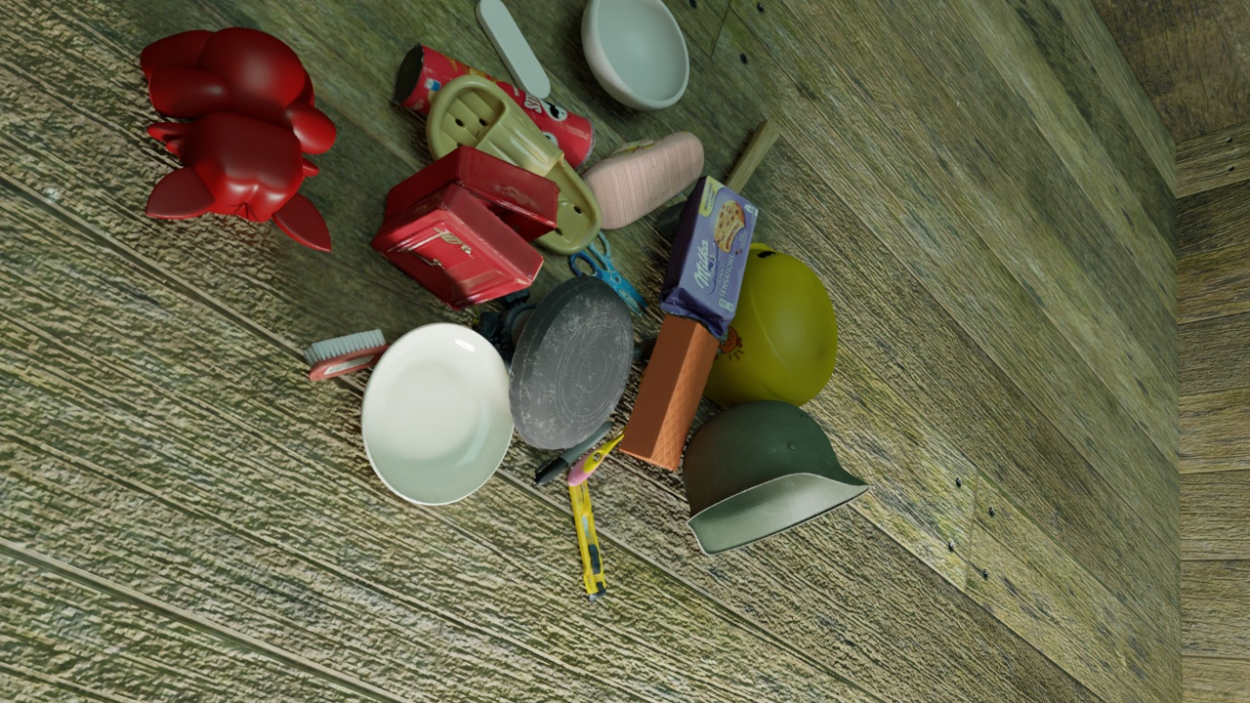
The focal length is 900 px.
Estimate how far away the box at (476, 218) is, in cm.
91.6
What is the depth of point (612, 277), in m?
1.129
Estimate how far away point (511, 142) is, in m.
0.960
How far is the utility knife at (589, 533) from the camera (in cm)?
103.5
